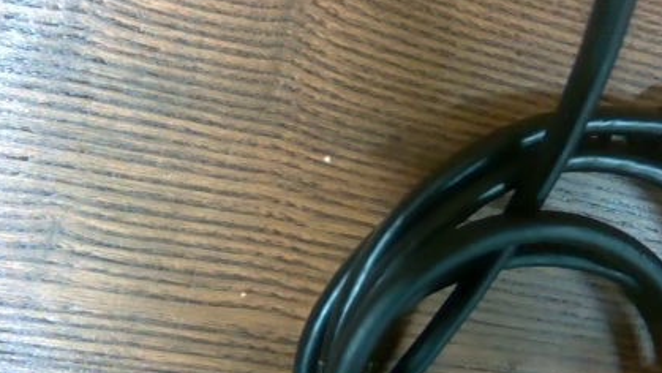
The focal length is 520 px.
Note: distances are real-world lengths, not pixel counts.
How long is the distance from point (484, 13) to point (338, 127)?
0.119ft

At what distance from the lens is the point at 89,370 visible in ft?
0.345

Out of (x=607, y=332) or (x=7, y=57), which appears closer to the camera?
(x=7, y=57)

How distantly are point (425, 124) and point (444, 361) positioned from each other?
0.054 meters

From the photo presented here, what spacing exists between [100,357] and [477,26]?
0.337ft

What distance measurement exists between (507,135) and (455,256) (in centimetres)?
2.7

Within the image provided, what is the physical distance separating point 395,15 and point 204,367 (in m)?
0.083

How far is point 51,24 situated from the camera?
9.4cm

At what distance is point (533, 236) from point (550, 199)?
0.017 metres

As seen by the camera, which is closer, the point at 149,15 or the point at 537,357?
the point at 149,15

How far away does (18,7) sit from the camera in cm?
9.3

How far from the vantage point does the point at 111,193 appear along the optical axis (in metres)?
0.100

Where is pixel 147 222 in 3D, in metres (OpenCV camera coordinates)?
(-0.036, 0.007, 0.102)

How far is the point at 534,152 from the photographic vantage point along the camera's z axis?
4.07 inches

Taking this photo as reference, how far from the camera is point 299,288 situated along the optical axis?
0.108 meters

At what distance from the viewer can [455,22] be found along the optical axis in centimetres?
10.3

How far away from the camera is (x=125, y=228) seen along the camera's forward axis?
10.1 cm

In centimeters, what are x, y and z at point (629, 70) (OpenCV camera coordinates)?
(6.3, -2.4, 10.9)

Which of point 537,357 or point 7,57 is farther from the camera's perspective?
point 537,357

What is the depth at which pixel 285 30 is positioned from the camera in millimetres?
99

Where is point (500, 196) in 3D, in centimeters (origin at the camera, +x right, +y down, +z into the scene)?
(3.4, 0.2, 10.4)
